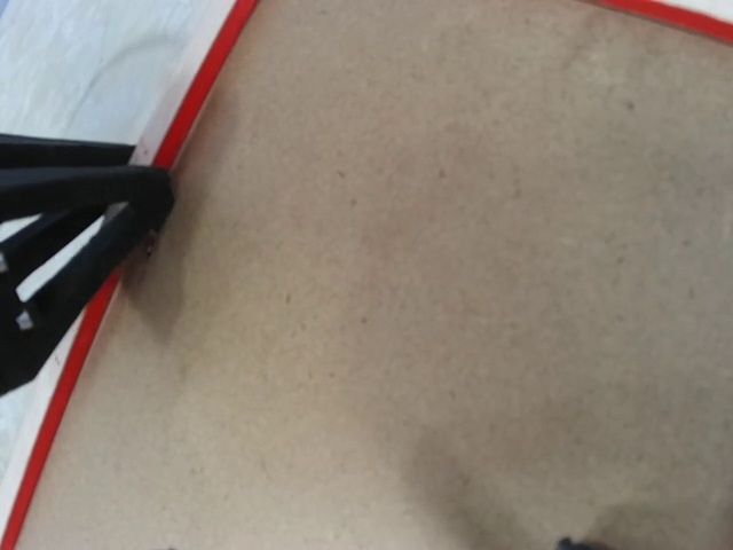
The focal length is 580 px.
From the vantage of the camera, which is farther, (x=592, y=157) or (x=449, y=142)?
(x=449, y=142)

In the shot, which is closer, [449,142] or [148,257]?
[449,142]

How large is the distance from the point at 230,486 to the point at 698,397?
0.116 meters

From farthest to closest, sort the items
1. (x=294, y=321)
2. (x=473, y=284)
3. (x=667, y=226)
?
1. (x=294, y=321)
2. (x=473, y=284)
3. (x=667, y=226)

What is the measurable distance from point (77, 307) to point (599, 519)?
0.498ft

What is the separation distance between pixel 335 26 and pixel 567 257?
9.8 cm

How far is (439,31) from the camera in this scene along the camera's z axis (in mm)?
136

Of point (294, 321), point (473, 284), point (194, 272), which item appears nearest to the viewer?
point (473, 284)

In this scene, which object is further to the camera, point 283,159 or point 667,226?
point 283,159

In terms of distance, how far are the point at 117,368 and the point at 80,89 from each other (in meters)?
0.179

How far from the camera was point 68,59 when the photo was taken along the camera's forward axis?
1.042 ft

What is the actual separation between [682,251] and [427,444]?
0.062 metres

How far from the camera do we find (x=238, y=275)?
165mm

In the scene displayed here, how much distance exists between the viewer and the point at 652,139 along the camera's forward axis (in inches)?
3.97

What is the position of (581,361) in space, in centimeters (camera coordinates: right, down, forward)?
(4.0, 1.6, 10.2)

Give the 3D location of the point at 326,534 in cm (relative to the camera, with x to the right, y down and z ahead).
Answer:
(-0.8, 6.0, 12.9)

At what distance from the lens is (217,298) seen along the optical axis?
0.169 m

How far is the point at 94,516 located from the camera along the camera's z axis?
0.620 feet

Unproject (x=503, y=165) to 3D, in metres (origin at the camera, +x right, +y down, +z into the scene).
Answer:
(0.030, -0.023, 0.119)

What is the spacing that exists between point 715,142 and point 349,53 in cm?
9.7

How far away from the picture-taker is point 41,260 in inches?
7.75

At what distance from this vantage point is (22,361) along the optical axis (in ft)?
0.504

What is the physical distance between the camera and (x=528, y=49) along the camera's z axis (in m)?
0.120
